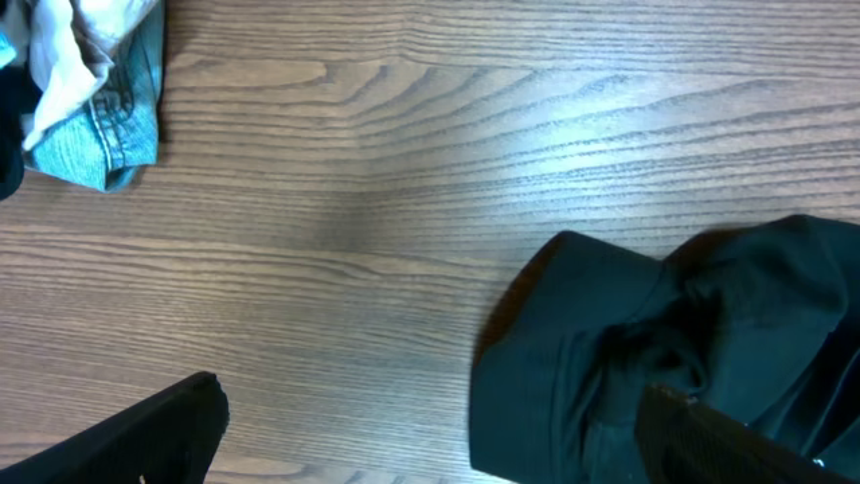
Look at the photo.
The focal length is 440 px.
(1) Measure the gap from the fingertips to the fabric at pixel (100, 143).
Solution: About 26.3 centimetres.
